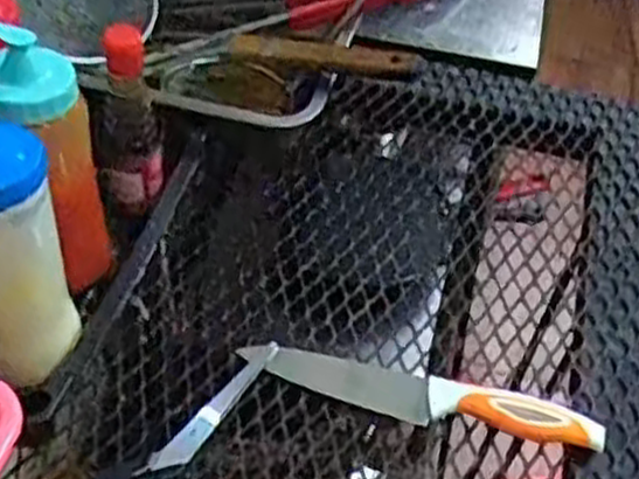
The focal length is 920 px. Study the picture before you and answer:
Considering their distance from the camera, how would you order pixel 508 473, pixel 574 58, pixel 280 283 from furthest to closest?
pixel 574 58 > pixel 280 283 > pixel 508 473

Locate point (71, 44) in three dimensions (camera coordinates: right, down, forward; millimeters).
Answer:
(-216, -170, 816)

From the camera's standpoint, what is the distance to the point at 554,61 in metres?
2.241

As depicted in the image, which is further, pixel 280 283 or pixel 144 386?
pixel 280 283

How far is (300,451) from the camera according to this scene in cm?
60.0

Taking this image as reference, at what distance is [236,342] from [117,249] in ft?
0.404

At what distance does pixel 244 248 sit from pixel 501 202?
0.220 meters

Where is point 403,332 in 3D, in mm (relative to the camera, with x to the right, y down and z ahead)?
(62, 68, 672)

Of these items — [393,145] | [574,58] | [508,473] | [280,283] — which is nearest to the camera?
[508,473]

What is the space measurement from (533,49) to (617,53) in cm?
141.1

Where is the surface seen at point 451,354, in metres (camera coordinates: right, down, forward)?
(0.094, 0.082, 0.648)

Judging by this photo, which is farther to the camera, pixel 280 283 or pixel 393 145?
pixel 393 145

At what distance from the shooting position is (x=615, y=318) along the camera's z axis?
2.222 ft

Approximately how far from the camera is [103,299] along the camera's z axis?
0.678 m

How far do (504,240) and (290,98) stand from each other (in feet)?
0.728

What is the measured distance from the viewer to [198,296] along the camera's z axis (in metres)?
0.678

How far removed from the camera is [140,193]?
2.318ft

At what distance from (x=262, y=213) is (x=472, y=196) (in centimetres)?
17.8

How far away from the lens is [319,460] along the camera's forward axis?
59.5cm

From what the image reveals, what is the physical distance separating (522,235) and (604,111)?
187mm

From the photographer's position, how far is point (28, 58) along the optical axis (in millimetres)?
551

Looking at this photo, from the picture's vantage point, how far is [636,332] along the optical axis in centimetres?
66.9

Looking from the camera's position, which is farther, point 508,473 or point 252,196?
point 252,196
